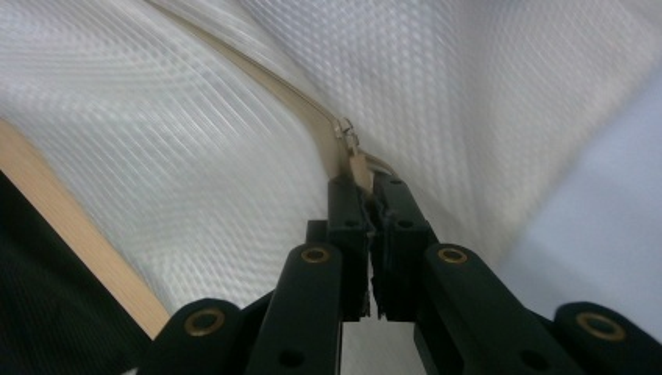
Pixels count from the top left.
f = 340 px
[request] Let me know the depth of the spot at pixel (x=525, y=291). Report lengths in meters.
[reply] Depth: 0.148 meters.
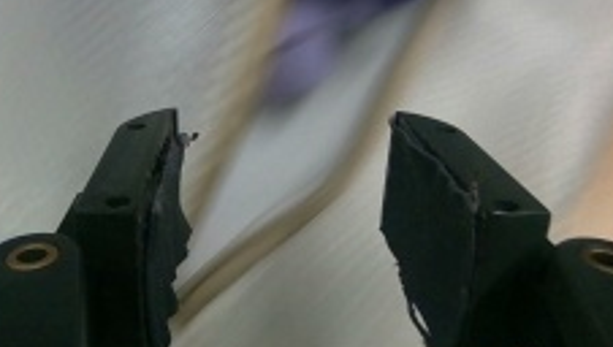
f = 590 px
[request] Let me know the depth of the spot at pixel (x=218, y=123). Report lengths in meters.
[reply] Depth: 0.188 meters.
